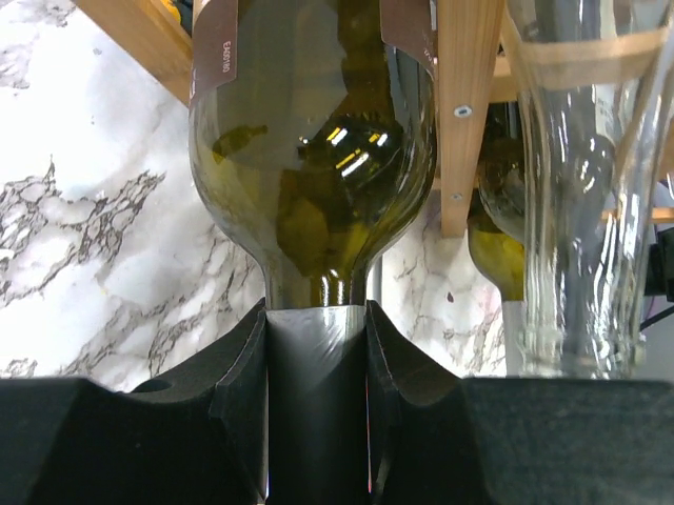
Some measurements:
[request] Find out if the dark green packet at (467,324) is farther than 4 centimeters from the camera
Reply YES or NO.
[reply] I can't answer that: there isn't a dark green packet in the photo.
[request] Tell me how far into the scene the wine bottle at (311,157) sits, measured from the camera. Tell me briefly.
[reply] Estimated at 10.0 centimeters.
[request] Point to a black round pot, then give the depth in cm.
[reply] I can't tell, because I don't see any black round pot.
